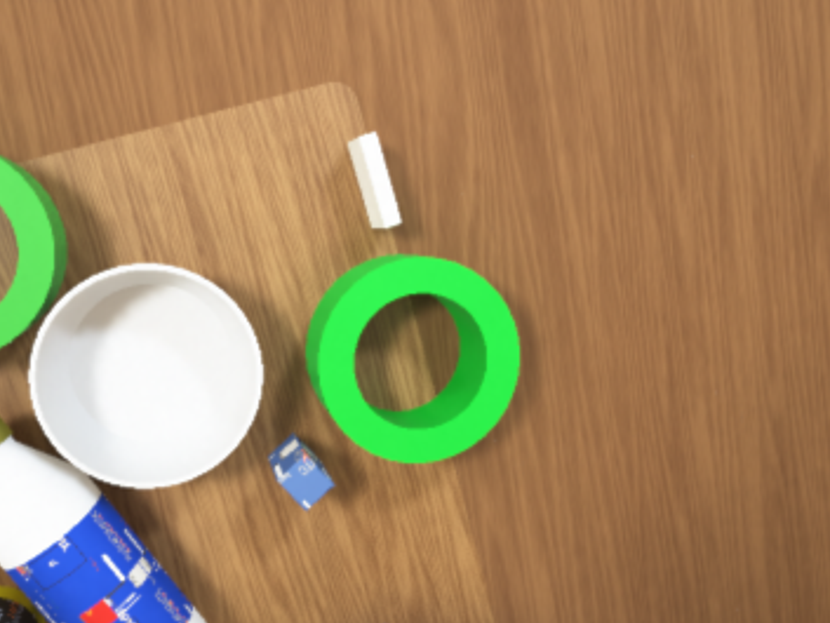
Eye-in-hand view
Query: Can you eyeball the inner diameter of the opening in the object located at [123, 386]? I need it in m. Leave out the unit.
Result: 0.11
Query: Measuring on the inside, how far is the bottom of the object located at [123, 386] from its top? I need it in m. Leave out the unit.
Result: 0.05
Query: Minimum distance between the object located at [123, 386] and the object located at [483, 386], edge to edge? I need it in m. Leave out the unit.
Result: 0.03
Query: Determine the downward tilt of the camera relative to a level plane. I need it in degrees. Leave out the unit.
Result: 74
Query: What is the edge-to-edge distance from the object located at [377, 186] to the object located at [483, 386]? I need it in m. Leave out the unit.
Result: 0.02
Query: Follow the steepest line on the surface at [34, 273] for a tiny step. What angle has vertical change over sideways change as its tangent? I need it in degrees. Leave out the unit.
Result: 0
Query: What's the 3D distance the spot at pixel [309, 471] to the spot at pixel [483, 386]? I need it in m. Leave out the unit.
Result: 0.11
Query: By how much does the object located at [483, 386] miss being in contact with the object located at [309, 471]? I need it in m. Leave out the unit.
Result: 0.02
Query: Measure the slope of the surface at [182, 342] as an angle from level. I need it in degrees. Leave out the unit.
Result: 0
